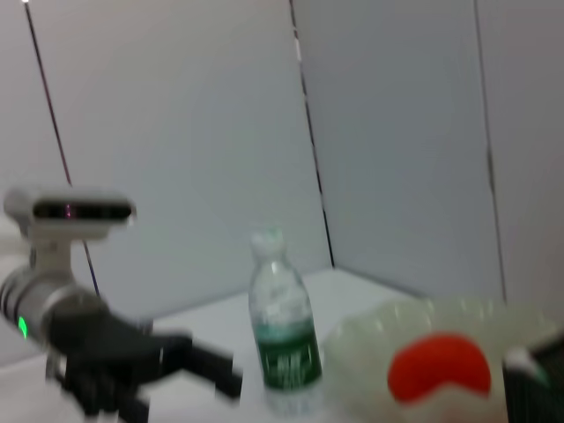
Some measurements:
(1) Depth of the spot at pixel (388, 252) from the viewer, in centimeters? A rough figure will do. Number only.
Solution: 81
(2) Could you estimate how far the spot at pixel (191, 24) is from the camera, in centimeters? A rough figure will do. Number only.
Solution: 82
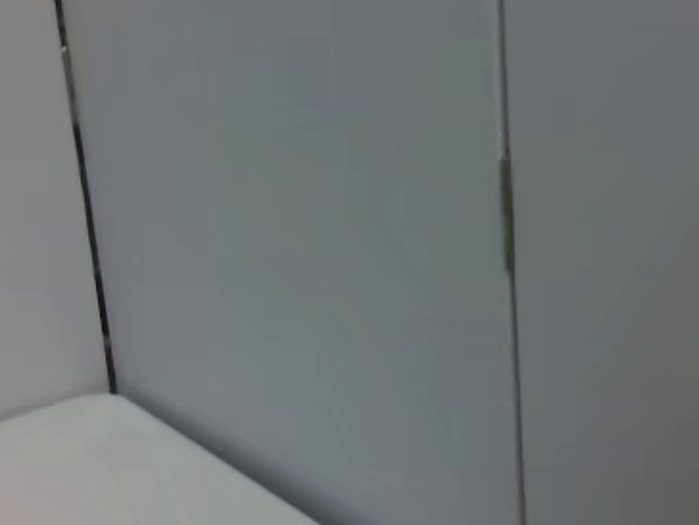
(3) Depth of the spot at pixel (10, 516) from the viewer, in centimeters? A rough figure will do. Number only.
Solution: 66
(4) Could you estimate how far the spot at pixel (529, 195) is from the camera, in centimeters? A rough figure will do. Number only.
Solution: 44
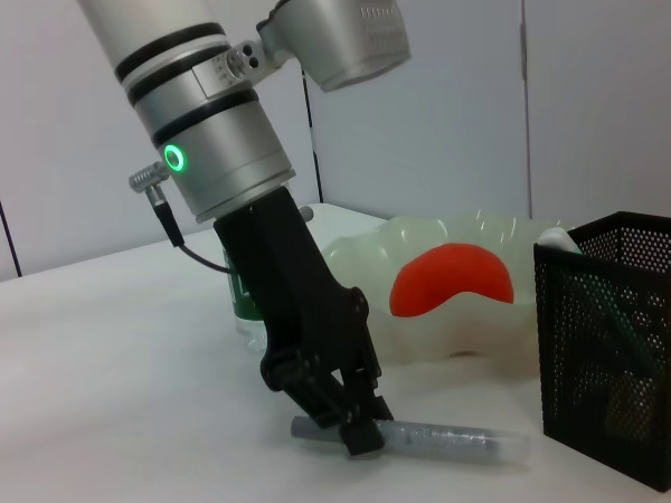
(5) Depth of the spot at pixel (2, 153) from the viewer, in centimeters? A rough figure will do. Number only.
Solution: 77
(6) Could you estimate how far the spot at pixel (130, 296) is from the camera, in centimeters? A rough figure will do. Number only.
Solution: 68
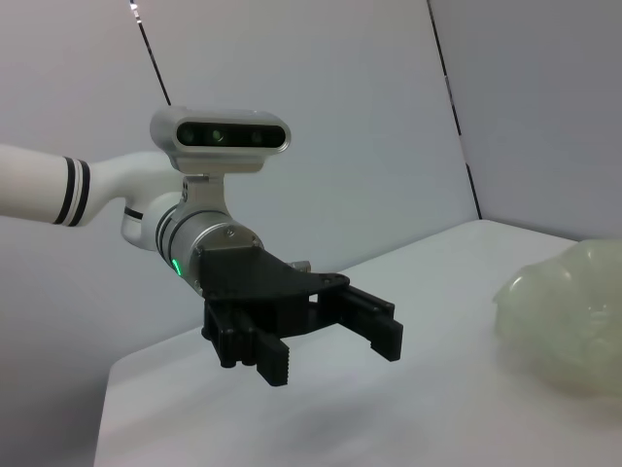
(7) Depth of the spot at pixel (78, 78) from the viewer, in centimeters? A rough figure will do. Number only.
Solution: 76
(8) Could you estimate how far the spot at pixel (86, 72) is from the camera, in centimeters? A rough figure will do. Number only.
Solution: 76
